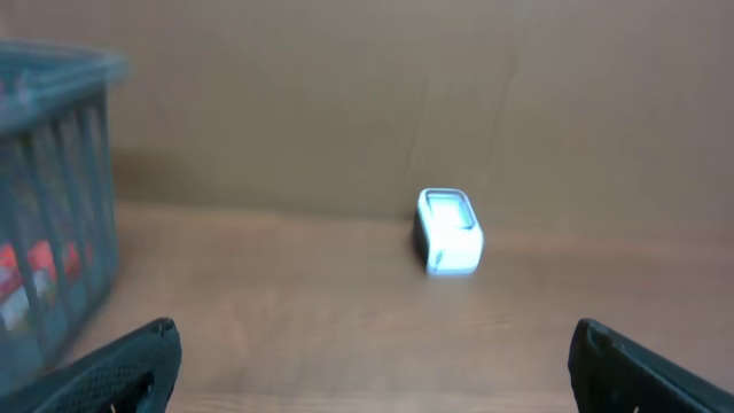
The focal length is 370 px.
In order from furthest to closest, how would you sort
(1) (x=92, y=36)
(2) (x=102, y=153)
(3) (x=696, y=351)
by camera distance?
(1) (x=92, y=36), (3) (x=696, y=351), (2) (x=102, y=153)

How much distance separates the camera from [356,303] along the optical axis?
0.515m

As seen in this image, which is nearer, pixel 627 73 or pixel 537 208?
pixel 627 73

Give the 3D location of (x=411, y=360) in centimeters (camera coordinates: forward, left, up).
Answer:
(44.1, -5.1, -18.1)

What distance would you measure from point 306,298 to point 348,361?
4.47 inches

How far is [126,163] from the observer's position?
0.651 metres

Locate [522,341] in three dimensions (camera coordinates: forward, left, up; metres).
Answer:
(0.492, -0.205, -0.177)

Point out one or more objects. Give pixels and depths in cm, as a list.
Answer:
- small white scanner (447, 231): 58.9 cm
- basket (52, 185): 31.7 cm

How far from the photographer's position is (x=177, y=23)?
0.555 m

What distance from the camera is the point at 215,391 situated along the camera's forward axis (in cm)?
37.5

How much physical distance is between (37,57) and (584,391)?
537 mm

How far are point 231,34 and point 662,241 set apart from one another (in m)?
0.944

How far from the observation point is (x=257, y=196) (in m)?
0.697

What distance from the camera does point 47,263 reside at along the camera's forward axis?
1.090 feet

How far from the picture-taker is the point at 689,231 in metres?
0.812

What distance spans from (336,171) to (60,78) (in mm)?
432

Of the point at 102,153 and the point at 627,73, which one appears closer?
the point at 102,153

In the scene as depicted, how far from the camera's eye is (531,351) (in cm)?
47.8
